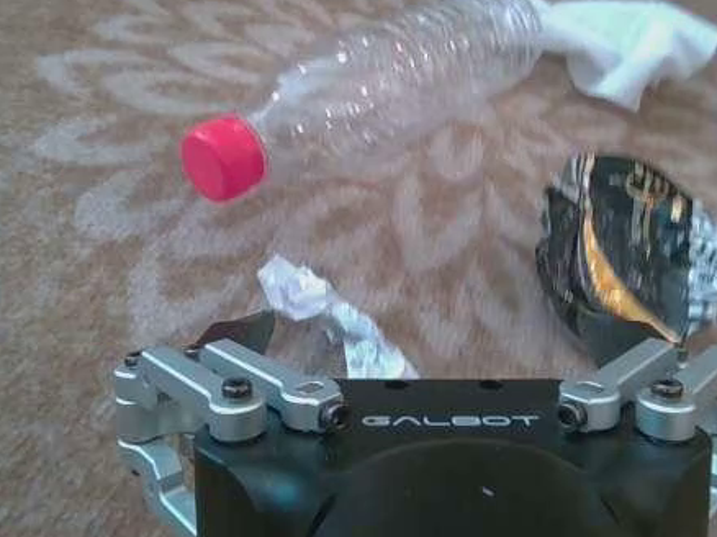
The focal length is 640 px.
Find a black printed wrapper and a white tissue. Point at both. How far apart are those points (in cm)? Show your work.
Black printed wrapper: pixel (635, 262), depth ≈ 27.3 cm
White tissue: pixel (621, 45), depth ≈ 41.5 cm
Offset in the image plane ≈ 13.0 cm
Depth offset = 41.5 − 27.3 = 14.2 cm
Total distance = √(offset in the image plane² + depth offset²) = √(13.0² + 14.2²) = 19.3 cm
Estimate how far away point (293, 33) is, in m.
0.392
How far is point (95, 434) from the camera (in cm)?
19.7
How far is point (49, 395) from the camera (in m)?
0.202
